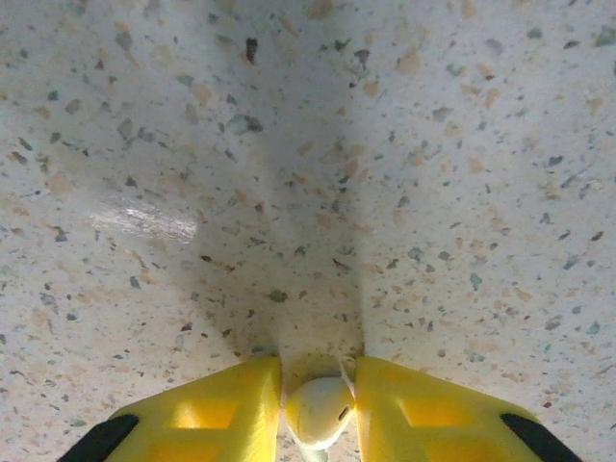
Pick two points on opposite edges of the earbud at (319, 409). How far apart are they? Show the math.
Physical span ≈ 1.5 cm
Opposite edges: (306, 383), (335, 441)
Apparent span = √((335 − 306)² + (441 − 383)²) = 65 px
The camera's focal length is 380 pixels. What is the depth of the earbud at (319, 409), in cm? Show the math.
Depth = focal length × physical span ÷ apparent span = 380 × 1.5 ÷ 65 = 8.8 cm
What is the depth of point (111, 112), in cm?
6.5
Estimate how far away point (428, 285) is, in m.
0.08
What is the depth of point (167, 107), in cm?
6.4
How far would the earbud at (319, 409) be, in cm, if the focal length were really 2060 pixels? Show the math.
Depth = focal length × physical span ÷ apparent span = 2060 × 1.5 ÷ 65 = 47.5 cm
